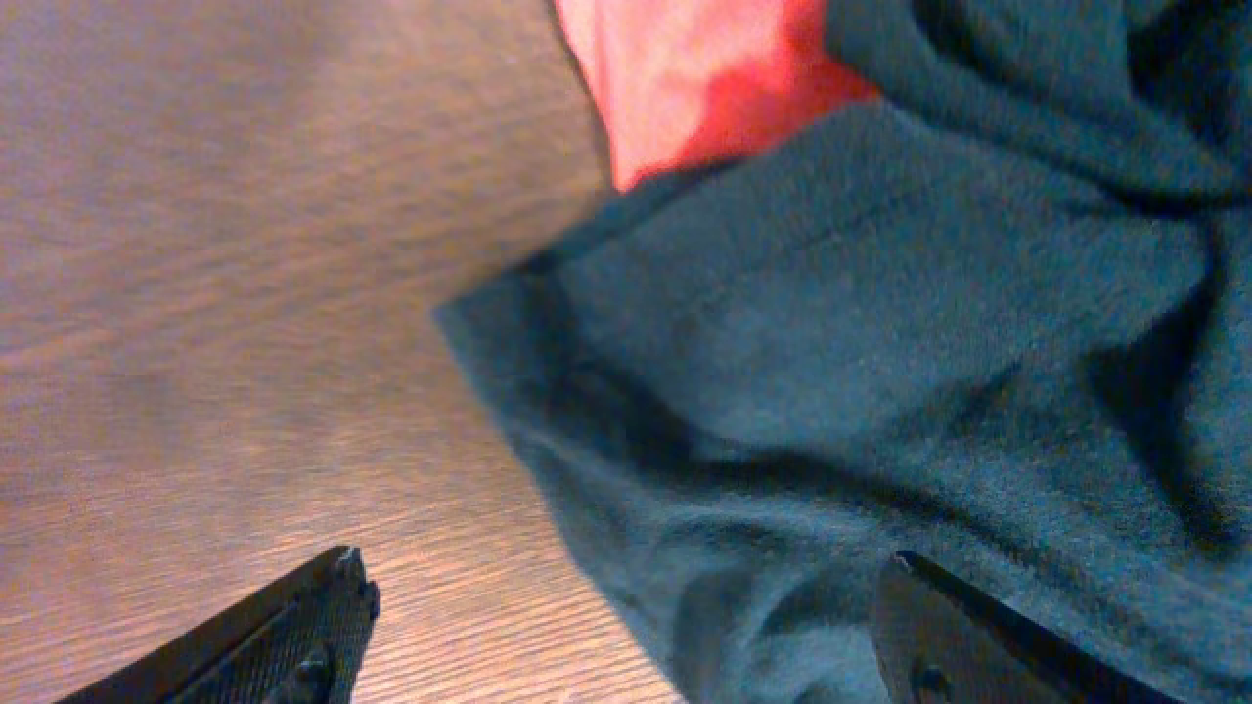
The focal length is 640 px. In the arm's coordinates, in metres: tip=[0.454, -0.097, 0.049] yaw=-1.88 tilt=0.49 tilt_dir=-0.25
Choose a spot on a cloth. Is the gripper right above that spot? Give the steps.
Cloth: pixel (711, 71)
Where the gripper would land: (627, 513)
Error right in the image ≈ 0.019 m
Error up in the image ≈ 0.103 m
Image right, in the arm's axes = (cos(yaw), sin(yaw)) = (cos(-1.88), sin(-1.88)) = (-0.304, -0.953)
Image up, in the arm's axes = (-sin(yaw), cos(yaw)) = (0.953, -0.304)
Move = error right × image right + error up × image up = 0.019 × (-0.304, -0.953) + 0.103 × (0.953, -0.304) = (0.092, -0.049) m
Goal = tip + move = (0.454, -0.097) + (0.092, -0.049) = (0.546, -0.146) m
Distance to move = √(0.092² + (-0.049)²) = 0.104 m
Lined up (within 0.02 m)? 0.104 ≥ 0.02, so no
